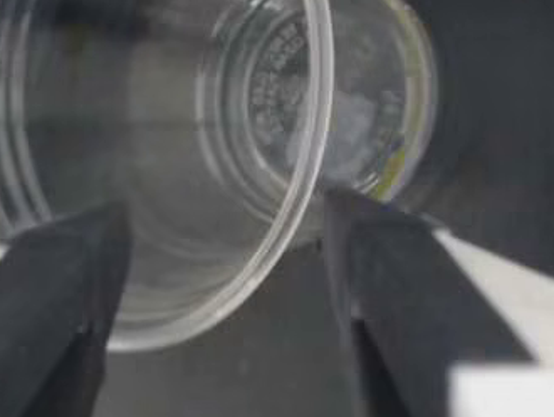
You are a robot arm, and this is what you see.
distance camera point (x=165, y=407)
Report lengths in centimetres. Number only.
25.6
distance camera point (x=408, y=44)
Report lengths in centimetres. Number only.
20.8
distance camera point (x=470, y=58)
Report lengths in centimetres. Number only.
21.0
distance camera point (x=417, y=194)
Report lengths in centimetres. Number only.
21.5
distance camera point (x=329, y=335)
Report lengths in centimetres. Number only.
22.8
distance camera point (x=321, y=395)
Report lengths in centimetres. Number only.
23.0
